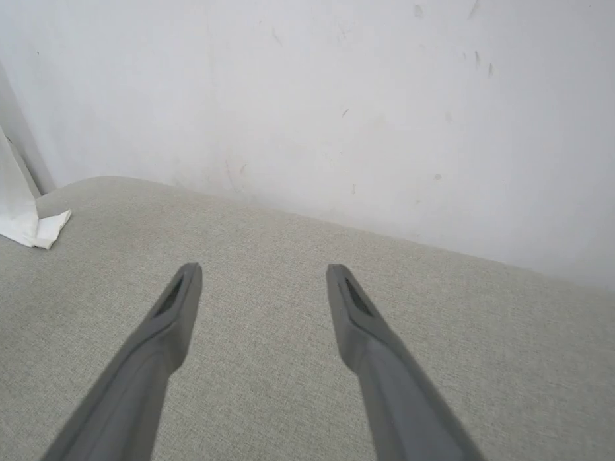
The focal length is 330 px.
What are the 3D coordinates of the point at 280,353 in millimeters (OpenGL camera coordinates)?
(-22, -101, -261)

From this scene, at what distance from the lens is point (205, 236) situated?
0.42 metres

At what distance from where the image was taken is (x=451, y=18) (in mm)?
426

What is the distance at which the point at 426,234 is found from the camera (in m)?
0.57

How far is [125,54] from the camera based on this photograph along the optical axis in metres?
0.65

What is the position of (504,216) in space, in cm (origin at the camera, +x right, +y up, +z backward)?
(28.3, 1.9, -50.8)

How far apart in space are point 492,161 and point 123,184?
616 mm

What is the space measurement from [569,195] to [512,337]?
0.927 feet

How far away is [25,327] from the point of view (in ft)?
0.94

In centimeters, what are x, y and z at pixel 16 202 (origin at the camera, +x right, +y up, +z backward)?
(-39.4, 4.0, -40.1)

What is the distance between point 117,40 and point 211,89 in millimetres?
238

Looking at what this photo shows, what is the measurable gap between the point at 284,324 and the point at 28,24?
95.1 centimetres

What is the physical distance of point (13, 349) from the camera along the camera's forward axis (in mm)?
264

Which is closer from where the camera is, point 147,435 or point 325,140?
point 147,435

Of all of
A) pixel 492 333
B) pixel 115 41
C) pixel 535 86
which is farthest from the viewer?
pixel 115 41

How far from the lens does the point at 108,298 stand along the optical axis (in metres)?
0.32

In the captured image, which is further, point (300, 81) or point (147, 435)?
point (300, 81)

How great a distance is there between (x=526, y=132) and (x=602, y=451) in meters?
0.37

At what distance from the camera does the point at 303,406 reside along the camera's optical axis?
0.736 feet

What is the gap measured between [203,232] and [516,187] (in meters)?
0.43

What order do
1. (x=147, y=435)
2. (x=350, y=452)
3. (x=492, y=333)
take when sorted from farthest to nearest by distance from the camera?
(x=492, y=333), (x=350, y=452), (x=147, y=435)

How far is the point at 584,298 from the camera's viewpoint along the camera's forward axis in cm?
32.8

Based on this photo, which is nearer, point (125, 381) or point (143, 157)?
point (125, 381)
